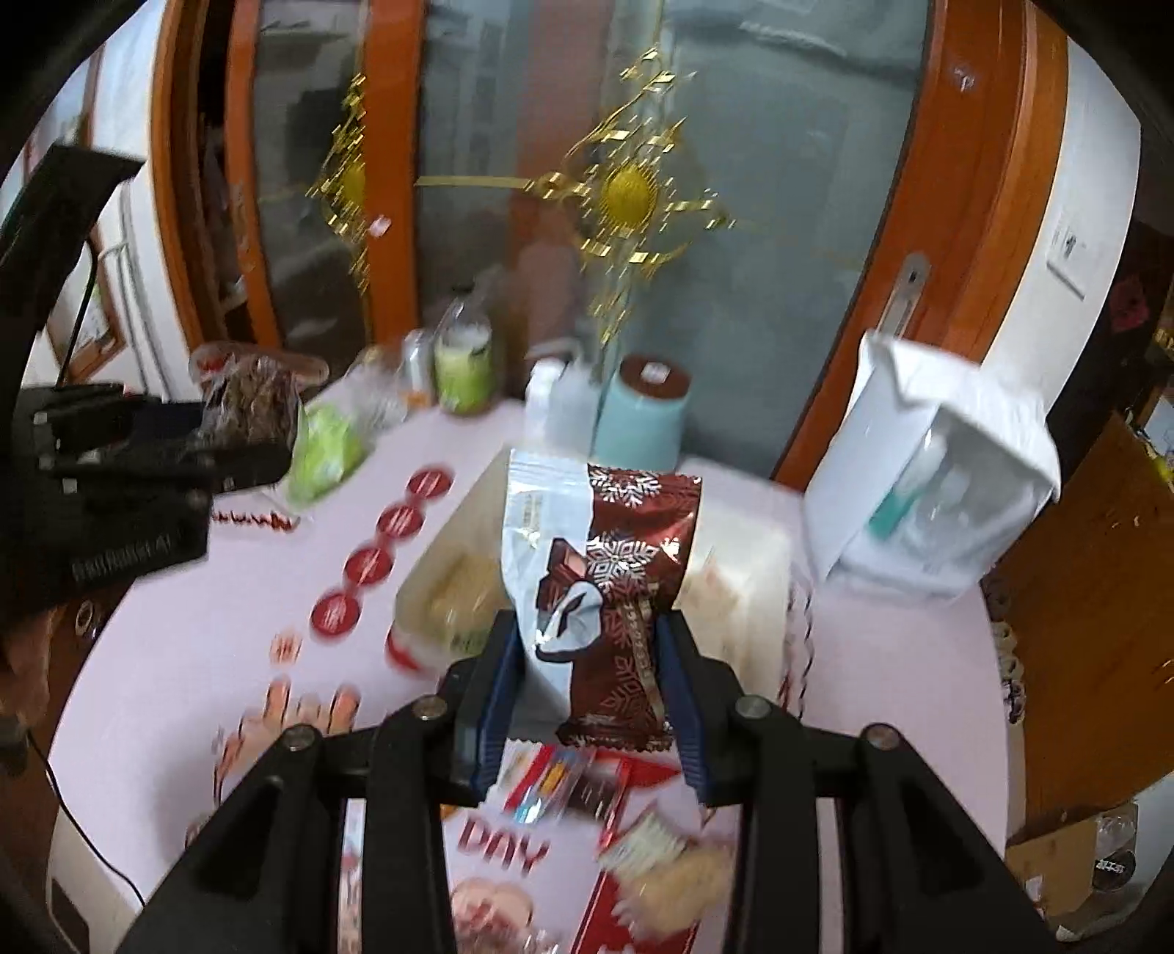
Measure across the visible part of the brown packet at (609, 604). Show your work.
Physical span ≈ 4.1 cm
Edges: (509, 593), (664, 611)
Span in the image = sqrt((664 - 509)^2 + (611 - 593)^2) = 156 px
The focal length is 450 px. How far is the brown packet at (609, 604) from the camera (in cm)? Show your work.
Distance from the camera = focal length * physical span / span in the image = 450 * 4.1 / 156 = 11.8 cm
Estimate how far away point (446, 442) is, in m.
0.587
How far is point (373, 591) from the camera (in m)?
0.420
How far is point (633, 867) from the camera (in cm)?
26.5
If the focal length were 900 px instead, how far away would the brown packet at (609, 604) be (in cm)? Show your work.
Distance from the camera = focal length * physical span / span in the image = 900 * 4.1 / 156 = 23.7 cm
